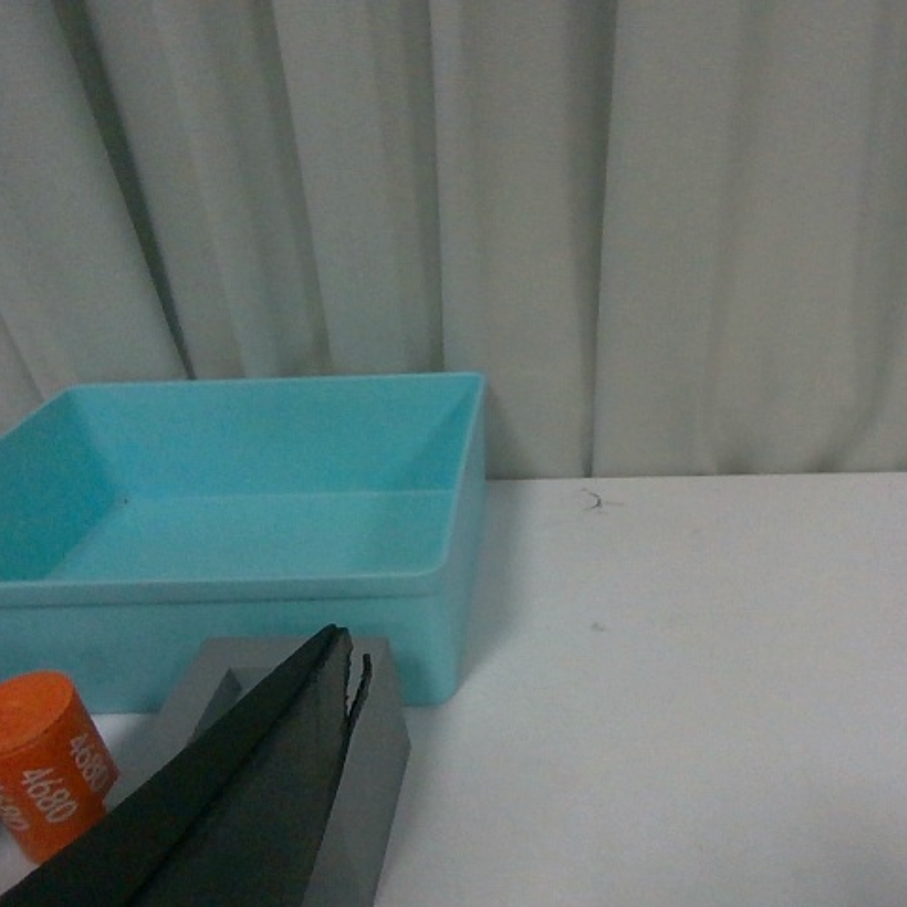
| finger-to-orange cylinder at (34,766) gap | 333 millimetres |
| remaining gripper advance to the square-recess gray cube at (386,747) | 162 millimetres |
| fingertip approach offset of the turquoise bin at (225,605) | 208 millimetres |
| the square-recess gray cube at (386,747) lateral side relative to the gripper | Left |
| the turquoise bin at (225,605) left/right of gripper | Left |
